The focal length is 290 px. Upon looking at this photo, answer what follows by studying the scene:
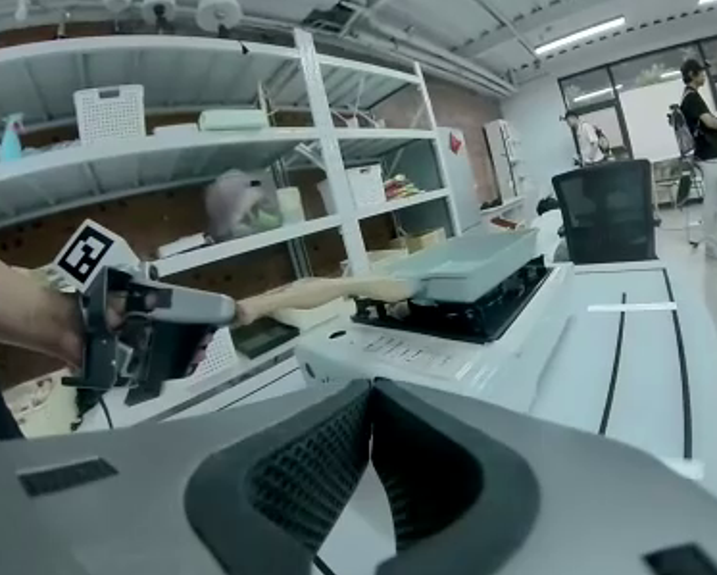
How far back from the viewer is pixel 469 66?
2937 mm

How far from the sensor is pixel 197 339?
273 millimetres

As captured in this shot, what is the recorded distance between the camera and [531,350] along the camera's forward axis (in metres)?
0.253

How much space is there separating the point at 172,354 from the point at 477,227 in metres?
2.456

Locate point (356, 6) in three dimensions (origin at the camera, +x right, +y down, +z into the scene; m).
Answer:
(-0.047, -2.090, 1.569)

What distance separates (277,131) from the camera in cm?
107.7

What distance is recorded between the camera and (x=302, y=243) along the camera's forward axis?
6.224 feet

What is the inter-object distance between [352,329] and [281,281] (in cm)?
152.8

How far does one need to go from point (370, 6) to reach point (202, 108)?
5.406ft

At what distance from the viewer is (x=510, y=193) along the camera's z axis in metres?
3.829

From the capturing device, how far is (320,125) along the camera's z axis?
121.1 cm

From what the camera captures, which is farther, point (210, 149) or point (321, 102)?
point (321, 102)

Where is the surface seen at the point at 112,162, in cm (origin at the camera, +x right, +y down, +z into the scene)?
(-87.3, -39.5, 79.0)

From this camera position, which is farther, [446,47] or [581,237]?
[446,47]

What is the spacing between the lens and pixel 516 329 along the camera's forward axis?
0.261 meters

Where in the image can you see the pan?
[477,260]

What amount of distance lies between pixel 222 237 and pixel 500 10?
152.00 inches

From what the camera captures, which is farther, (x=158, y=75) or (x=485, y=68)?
(x=485, y=68)
